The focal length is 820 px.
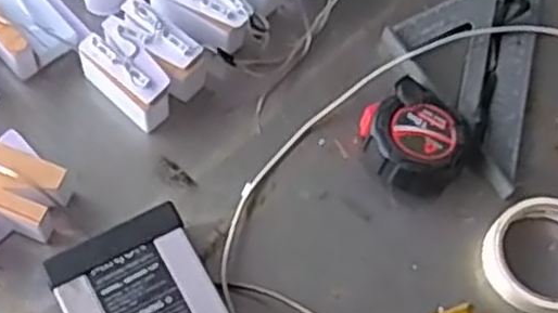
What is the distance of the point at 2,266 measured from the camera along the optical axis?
63.5cm

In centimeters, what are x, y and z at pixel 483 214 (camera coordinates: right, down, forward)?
(16.3, 4.8, 68.6)

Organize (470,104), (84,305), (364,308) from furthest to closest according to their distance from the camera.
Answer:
(470,104) → (364,308) → (84,305)

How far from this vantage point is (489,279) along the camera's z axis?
66.2 cm

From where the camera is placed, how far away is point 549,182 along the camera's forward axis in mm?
725

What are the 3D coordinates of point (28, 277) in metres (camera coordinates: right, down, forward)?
(-0.200, 0.097, 0.632)

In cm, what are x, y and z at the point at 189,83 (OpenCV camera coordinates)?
(-7.9, -6.4, 71.5)

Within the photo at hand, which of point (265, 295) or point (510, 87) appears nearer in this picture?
point (265, 295)

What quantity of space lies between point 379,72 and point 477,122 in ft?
0.301

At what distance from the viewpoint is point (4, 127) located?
70.1cm

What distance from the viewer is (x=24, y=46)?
2.233ft

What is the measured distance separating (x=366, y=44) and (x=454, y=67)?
7.8 cm

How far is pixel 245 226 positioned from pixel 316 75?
6.16 inches

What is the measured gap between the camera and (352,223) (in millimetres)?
679

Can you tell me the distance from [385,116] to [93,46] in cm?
24.8

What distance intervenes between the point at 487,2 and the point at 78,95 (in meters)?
0.380

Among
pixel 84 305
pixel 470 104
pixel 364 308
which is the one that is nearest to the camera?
pixel 84 305

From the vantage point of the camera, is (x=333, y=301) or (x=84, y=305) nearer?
(x=84, y=305)

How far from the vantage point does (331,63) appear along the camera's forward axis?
0.743 meters

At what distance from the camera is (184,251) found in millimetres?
609

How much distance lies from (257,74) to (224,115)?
5.0 centimetres

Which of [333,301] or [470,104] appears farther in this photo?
[470,104]

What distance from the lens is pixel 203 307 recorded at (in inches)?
23.29
